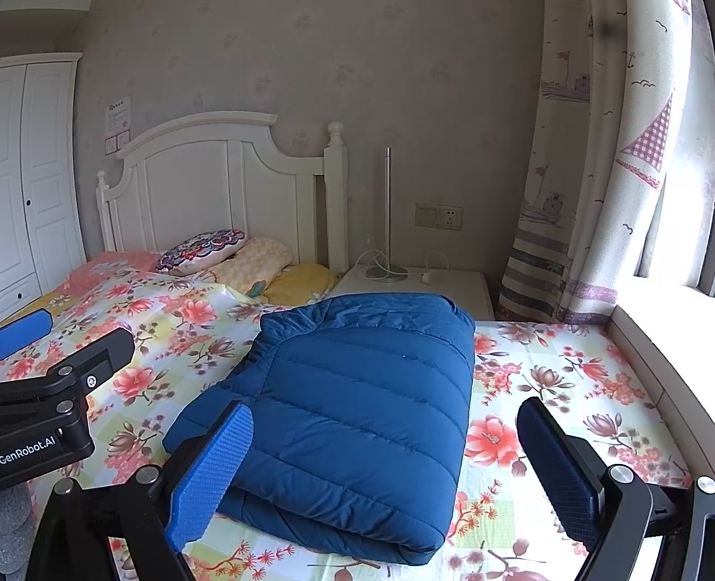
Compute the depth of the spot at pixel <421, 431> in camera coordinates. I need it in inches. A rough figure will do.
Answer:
10in
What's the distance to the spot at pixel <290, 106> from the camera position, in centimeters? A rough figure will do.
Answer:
118cm
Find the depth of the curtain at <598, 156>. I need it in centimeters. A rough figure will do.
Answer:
45cm
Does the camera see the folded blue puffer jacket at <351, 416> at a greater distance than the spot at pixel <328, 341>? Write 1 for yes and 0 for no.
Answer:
0
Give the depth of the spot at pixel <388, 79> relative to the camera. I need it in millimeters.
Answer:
1062mm
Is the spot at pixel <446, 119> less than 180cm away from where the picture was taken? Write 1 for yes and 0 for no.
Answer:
1
